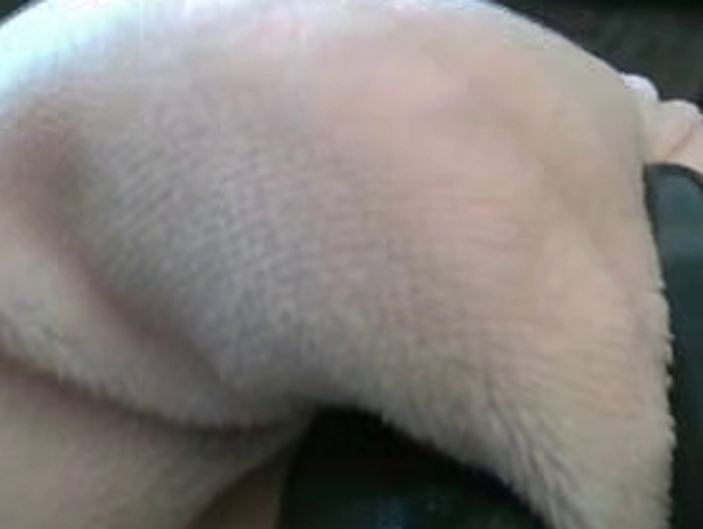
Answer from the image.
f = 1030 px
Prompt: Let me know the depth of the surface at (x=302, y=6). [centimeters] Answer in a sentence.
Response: The camera sees the surface at (x=302, y=6) at a depth of 6.4 centimeters.

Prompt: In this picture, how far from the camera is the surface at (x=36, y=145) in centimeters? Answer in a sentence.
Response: The depth of the surface at (x=36, y=145) is 6.3 centimeters.

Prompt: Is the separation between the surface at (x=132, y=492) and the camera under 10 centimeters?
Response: Yes.

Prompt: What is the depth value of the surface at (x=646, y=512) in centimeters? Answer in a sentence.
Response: The distance from the camera to the surface at (x=646, y=512) is 5.5 centimeters.

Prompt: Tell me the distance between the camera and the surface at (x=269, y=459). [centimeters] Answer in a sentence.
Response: Along the camera's viewing axis, the surface at (x=269, y=459) is 6.6 centimeters out.

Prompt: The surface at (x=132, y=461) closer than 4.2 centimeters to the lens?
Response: No.

